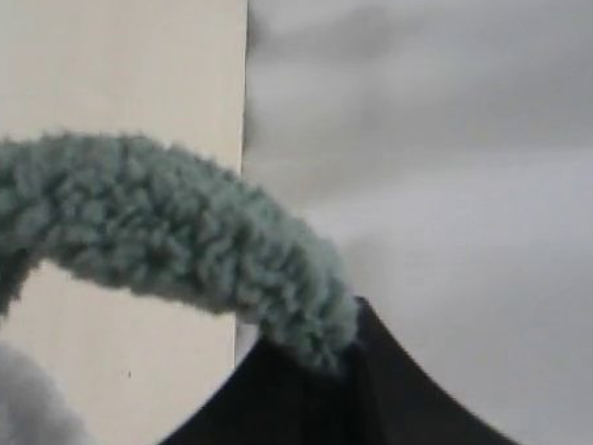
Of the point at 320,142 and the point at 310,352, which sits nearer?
the point at 310,352

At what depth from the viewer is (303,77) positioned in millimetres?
499

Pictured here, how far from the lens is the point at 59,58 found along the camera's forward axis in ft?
1.19

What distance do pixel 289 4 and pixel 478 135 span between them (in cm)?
18.7

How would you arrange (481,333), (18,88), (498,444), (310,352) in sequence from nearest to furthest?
1. (498,444)
2. (310,352)
3. (18,88)
4. (481,333)

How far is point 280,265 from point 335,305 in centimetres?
1.1

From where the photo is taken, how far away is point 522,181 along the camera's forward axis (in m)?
0.42

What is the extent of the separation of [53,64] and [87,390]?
0.19m

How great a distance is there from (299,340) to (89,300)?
1.046 feet

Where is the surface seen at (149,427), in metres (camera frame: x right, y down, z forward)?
(-0.096, 0.133, 0.429)

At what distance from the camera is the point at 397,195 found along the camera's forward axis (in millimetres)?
458

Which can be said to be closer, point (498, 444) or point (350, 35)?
point (498, 444)

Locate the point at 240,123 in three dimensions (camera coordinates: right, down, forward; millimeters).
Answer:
(-46, -80, 519)

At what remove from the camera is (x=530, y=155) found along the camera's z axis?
41.3 cm

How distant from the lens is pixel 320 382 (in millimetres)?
93

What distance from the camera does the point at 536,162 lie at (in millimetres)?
412

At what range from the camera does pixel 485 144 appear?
42.8 centimetres

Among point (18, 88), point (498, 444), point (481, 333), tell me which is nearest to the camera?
point (498, 444)

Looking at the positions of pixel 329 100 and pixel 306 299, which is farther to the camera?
pixel 329 100

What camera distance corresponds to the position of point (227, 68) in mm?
505

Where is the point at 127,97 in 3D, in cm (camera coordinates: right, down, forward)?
(-10.8, -8.0, 40.9)

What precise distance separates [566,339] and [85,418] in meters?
0.29

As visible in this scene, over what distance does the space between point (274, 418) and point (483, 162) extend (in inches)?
14.89
